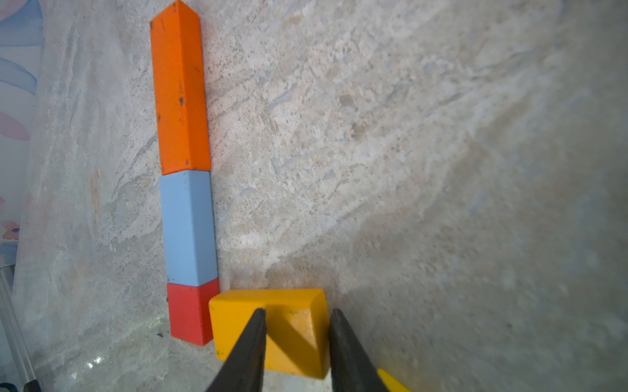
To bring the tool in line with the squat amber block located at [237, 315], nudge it left.
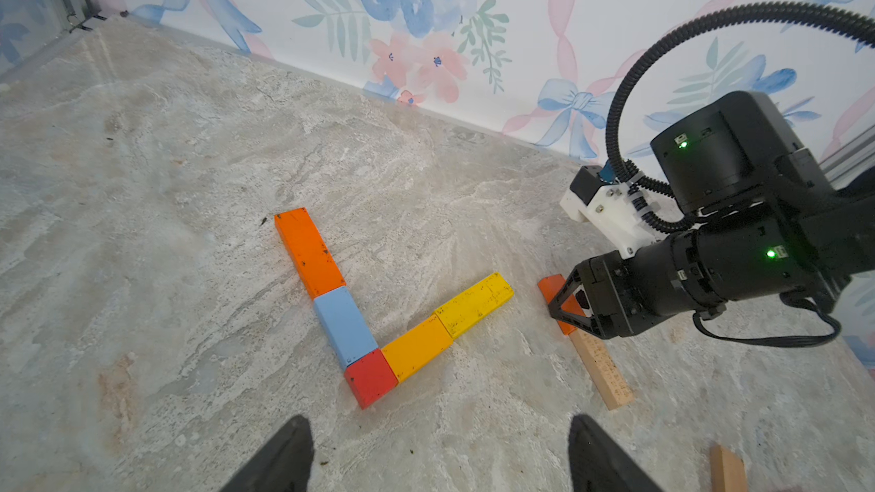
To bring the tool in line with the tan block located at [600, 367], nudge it right.
